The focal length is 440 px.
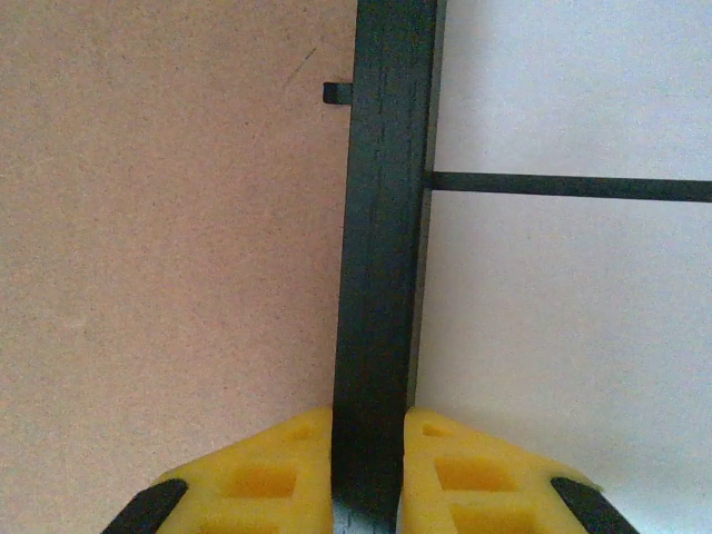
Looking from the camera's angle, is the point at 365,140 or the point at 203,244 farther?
the point at 203,244

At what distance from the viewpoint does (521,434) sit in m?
0.093

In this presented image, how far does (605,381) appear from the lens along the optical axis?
3.45 inches

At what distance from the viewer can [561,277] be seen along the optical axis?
8.8cm

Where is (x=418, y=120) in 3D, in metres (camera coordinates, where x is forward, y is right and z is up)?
(0.079, 0.011, 0.027)

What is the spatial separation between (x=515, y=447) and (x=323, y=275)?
0.053 metres

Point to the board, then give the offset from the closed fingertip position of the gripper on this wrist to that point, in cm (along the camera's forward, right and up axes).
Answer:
[167,245], offset (2.0, -5.0, 4.1)

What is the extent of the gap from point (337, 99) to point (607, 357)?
78mm

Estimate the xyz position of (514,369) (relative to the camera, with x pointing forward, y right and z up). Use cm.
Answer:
(9.2, 3.3, -2.1)

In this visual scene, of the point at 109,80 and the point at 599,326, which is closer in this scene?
the point at 599,326

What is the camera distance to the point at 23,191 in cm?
12.4

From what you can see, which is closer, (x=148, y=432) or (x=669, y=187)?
(x=669, y=187)

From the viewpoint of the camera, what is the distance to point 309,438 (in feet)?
0.252

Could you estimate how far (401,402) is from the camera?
0.083 meters

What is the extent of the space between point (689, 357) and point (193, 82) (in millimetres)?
123

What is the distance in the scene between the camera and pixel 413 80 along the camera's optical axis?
3.11 inches

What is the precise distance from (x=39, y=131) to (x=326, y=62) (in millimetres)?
85

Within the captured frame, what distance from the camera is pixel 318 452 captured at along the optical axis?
0.072 metres
